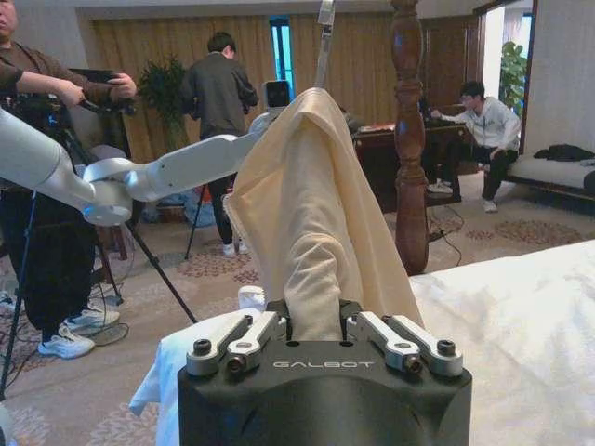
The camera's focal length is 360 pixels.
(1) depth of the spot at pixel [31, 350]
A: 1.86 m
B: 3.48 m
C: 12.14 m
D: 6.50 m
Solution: A
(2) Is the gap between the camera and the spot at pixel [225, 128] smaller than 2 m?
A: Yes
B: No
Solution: B
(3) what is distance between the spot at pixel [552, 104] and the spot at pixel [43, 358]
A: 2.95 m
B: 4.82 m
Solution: B
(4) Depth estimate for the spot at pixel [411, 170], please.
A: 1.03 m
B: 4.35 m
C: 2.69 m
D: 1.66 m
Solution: A
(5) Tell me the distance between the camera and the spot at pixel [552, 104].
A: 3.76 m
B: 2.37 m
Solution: A
